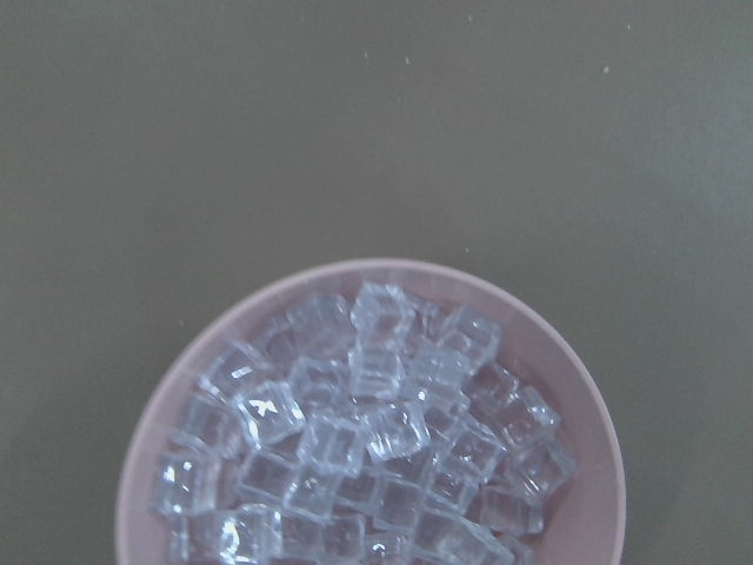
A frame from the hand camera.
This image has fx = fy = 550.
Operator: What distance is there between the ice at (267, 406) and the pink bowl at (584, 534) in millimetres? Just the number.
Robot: 148
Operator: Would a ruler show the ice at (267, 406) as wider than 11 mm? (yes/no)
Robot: yes
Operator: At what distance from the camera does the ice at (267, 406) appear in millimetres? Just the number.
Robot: 227
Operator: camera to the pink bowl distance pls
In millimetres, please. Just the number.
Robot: 238
